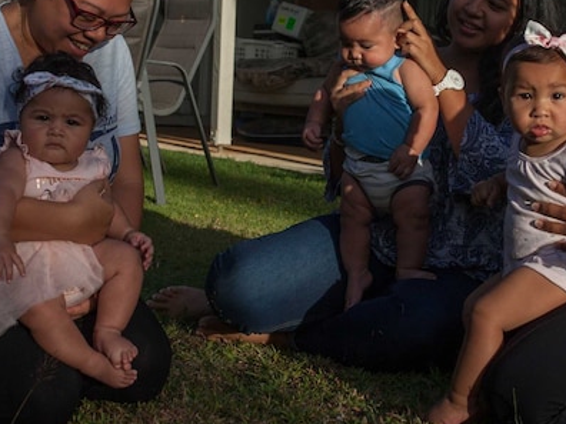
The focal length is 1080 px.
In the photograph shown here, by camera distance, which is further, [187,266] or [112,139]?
[187,266]

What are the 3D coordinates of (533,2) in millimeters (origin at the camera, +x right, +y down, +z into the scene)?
(651, -544, 2742)

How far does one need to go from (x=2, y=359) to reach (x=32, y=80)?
1.93 ft

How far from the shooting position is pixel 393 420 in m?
2.40

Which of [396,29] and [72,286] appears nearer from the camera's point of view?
[72,286]

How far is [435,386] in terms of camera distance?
2.71 m

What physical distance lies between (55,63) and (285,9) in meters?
8.34

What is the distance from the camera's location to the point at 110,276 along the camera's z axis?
8.02 feet

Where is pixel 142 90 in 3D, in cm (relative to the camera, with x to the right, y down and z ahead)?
(-71, -62, 550)

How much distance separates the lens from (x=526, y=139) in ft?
7.92

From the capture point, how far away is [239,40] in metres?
9.97

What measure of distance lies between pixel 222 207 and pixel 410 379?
104 inches

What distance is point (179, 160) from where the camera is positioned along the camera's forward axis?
24.2ft

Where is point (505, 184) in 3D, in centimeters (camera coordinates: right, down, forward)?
(54, -7, 261)

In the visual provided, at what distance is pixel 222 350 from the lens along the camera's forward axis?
2.96 metres

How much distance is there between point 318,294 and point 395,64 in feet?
2.20

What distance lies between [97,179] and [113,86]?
355 mm

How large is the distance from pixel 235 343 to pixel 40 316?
2.74 feet

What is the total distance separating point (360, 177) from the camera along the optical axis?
299 centimetres

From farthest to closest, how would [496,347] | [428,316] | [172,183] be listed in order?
[172,183], [428,316], [496,347]

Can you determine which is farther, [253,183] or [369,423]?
[253,183]

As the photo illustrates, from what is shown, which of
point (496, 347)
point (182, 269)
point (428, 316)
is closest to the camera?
point (496, 347)

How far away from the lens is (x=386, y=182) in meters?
2.94
